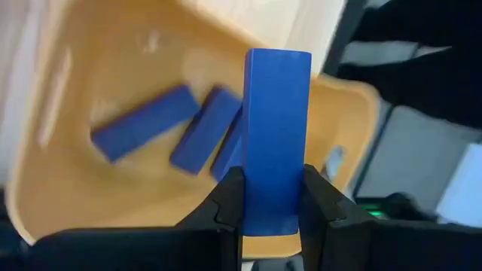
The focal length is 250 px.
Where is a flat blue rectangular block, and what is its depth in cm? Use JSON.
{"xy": [276, 135], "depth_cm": 8.8}
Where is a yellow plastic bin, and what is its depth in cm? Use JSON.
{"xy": [68, 181], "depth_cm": 14.9}
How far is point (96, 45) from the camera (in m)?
0.157
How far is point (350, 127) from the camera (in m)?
0.198
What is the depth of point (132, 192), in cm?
18.2
